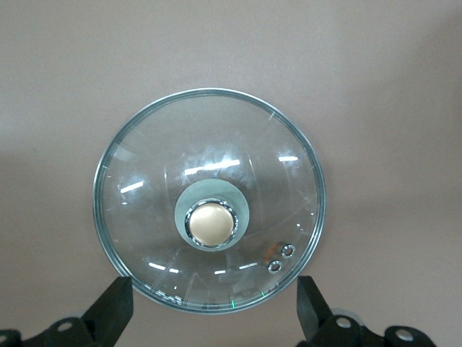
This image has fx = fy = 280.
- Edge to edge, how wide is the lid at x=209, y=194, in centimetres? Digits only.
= 23.9
